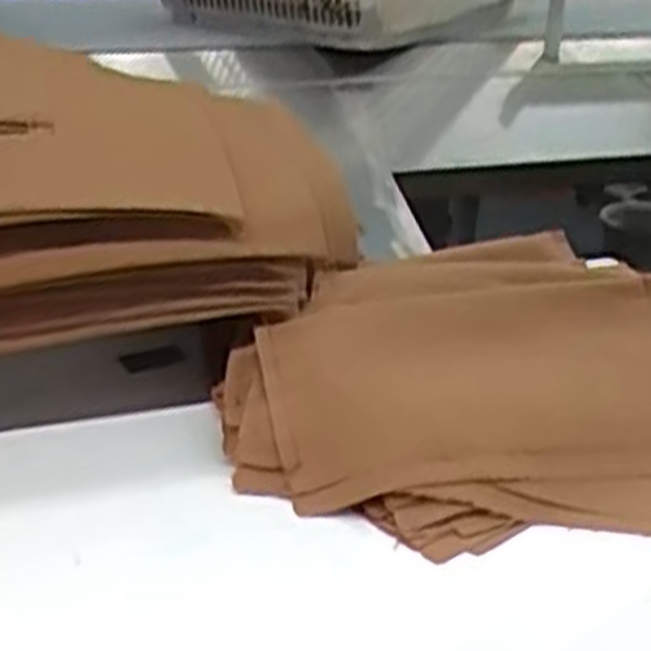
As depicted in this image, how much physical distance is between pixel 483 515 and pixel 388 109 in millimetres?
673

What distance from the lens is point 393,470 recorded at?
1.426 feet

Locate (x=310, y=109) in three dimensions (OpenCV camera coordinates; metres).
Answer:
(-0.015, -0.209, 1.010)

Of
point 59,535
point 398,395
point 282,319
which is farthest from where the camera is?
point 282,319

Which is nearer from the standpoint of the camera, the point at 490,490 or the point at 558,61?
the point at 490,490

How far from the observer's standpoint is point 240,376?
49.0 cm

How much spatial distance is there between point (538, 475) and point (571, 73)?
73.8 cm

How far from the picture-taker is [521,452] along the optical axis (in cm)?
44.9

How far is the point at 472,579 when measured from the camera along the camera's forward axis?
41.9 cm

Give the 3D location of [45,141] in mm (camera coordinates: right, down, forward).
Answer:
(-145, -95, 539)

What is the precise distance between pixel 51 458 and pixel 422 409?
167 millimetres

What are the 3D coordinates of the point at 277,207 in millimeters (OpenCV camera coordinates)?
(-24, -58, 518)

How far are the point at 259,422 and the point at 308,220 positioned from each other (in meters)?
0.11

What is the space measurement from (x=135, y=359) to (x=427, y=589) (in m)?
0.21

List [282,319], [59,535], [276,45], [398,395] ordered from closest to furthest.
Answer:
[59,535] < [398,395] < [282,319] < [276,45]

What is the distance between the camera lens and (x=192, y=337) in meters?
0.56

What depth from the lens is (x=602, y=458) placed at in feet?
1.51

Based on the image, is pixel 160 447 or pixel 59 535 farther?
pixel 160 447

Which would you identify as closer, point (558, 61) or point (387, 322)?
point (387, 322)

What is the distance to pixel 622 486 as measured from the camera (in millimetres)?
454

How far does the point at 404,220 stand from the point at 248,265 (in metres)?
0.40

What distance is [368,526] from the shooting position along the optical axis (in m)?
0.43

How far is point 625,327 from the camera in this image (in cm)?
50.8
